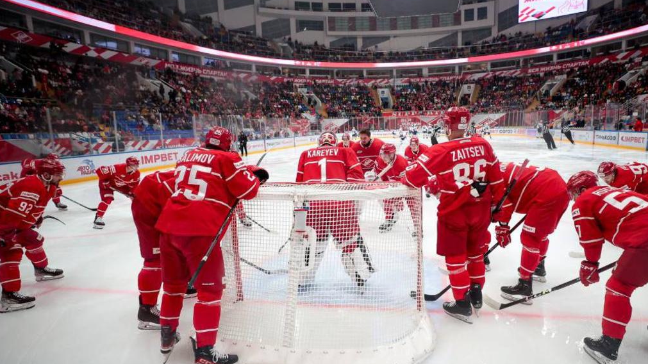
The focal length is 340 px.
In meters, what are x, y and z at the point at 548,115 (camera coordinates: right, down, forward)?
(13.01, -3.87, 18.89)

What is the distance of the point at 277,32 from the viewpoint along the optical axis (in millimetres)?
32586

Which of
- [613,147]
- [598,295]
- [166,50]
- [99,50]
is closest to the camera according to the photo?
[598,295]

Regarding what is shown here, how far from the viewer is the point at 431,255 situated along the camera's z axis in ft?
12.6

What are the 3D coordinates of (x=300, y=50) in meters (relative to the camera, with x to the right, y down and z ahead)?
(-2.26, -12.87, 32.98)

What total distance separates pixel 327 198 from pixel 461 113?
1.12 m

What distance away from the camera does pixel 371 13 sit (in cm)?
3572

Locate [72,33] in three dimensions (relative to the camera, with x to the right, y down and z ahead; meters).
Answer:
(-13.72, -8.12, 19.03)

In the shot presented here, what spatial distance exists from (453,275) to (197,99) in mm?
24008

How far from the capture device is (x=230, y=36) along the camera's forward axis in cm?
2844

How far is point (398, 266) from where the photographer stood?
2904 mm

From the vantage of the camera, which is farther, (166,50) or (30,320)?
(166,50)

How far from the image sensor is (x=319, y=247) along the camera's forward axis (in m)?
2.74

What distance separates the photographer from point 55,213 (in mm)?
6401

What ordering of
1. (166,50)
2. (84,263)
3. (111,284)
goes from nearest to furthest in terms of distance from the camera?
1. (111,284)
2. (84,263)
3. (166,50)

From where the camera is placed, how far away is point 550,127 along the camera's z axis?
19.1 meters

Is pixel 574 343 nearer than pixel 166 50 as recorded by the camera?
Yes

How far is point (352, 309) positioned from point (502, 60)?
36.6 m

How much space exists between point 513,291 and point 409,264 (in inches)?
40.9

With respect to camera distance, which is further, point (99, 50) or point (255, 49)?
point (255, 49)

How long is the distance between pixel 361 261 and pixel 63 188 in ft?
28.8

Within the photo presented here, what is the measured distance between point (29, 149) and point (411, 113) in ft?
87.5

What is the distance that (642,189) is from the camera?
260cm
